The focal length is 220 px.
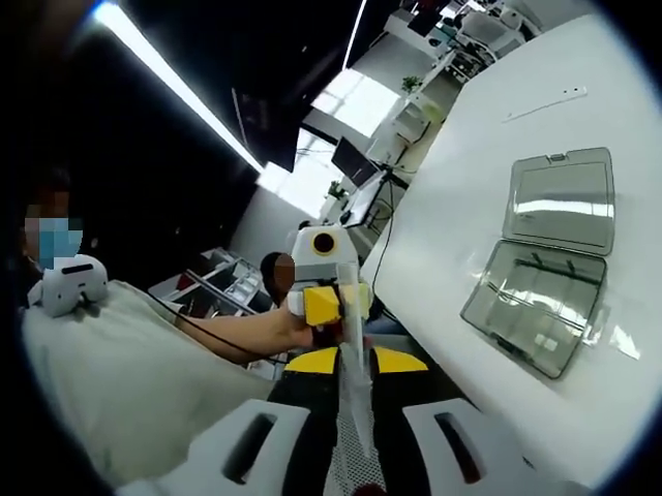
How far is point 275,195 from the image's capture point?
4.109 metres

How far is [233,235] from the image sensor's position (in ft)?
13.556

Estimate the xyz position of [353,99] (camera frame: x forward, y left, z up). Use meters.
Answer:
(4.029, -0.098, 3.418)

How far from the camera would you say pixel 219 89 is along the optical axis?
5.723 ft

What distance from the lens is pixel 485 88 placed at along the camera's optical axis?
0.570 m

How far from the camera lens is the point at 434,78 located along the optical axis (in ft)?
9.142

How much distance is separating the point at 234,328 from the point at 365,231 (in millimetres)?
2028

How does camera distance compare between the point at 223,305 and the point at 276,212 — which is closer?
the point at 223,305

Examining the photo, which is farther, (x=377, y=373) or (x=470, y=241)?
(x=470, y=241)

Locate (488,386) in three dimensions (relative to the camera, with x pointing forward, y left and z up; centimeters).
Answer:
(18.4, -16.8, -16.3)

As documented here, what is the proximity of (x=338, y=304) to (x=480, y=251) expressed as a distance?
313 millimetres

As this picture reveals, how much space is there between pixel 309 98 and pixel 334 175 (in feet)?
6.549

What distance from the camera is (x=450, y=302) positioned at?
340 mm

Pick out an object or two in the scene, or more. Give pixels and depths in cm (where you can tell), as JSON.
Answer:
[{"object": "clear box", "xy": [533, 310]}, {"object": "thin clear divider", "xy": [353, 398]}, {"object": "white table", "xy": [465, 165], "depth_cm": 50.5}]

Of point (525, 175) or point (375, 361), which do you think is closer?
point (375, 361)

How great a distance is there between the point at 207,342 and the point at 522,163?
0.560 meters

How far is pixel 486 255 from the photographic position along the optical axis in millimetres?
310

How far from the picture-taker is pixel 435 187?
0.625 meters
